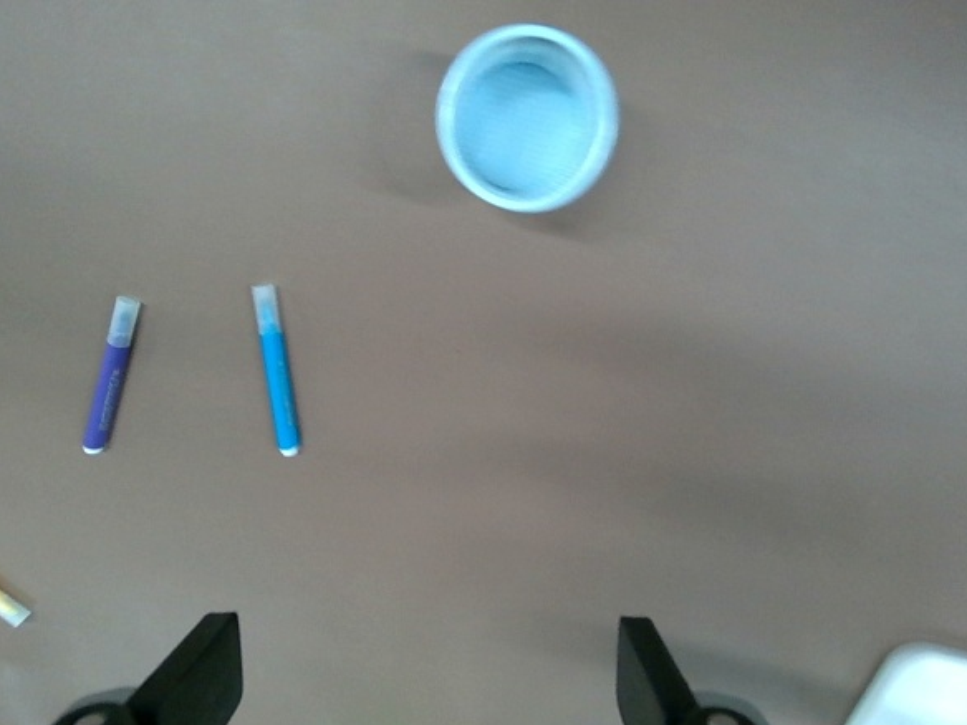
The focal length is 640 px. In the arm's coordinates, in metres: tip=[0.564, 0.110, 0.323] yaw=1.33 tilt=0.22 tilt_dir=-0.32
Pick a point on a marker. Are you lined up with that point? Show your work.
Marker: at (128, 307)
Going straight down, the gripper lands at: (467, 334)
Gap right in the picture ≈ -0.245 m
Gap up in the picture ≈ 0.024 m
Picture right, in the arm's axes = (cos(yaw), sin(yaw)) = (cos(1.33), sin(1.33)) = (0.238, 0.971)
Picture up, in the arm's axes = (-sin(yaw), cos(yaw)) = (-0.971, 0.238)
Move = gap right × picture right + gap up × picture up = -0.245 × (0.238, 0.971) + 0.024 × (-0.971, 0.238) = (-0.082, -0.232) m
Target = tip + move = (0.564, 0.110) + (-0.082, -0.232) = (0.482, -0.122) m
Length of the move = √((-0.082)² + (-0.232)²) = 0.246 m
Lined up (within 0.02 m)? 0.246 ≥ 0.02, so no
